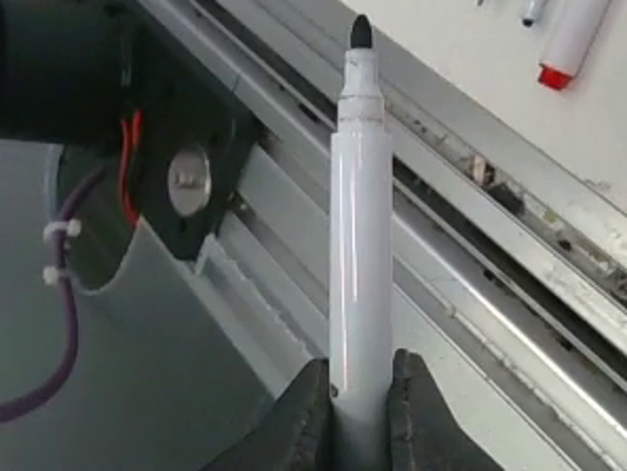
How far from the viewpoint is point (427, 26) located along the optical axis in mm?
255

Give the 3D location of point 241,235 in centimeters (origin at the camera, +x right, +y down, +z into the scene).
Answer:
(-2.7, 0.0, 33.0)

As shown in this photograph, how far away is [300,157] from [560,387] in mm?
132

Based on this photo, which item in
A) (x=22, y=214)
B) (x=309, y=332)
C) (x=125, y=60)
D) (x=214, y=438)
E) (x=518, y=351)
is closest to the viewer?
(x=518, y=351)

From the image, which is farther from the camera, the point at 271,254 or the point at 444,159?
the point at 271,254

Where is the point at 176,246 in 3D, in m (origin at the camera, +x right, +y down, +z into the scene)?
(-0.056, 0.005, 0.353)

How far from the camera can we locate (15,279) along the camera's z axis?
1.626 ft

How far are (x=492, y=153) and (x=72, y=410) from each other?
0.946 feet

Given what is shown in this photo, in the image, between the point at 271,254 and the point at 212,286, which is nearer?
the point at 271,254

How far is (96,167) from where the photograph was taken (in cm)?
41.6

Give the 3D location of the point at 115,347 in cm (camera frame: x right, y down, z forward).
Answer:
(-9.3, 5.3, 40.3)

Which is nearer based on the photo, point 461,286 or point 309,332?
point 461,286

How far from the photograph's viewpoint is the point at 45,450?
1.512 feet

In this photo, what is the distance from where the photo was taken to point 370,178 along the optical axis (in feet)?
0.407

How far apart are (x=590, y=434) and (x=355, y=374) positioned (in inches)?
4.54

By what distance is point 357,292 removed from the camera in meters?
0.123

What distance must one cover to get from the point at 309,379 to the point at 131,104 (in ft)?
0.870

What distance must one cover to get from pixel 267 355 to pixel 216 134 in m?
0.088

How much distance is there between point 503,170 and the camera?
237 mm

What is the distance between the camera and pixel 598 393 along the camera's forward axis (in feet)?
0.697

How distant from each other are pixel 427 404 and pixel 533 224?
0.130 meters

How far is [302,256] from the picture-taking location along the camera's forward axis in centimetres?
30.2

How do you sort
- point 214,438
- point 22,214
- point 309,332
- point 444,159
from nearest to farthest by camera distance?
point 444,159 → point 309,332 → point 214,438 → point 22,214
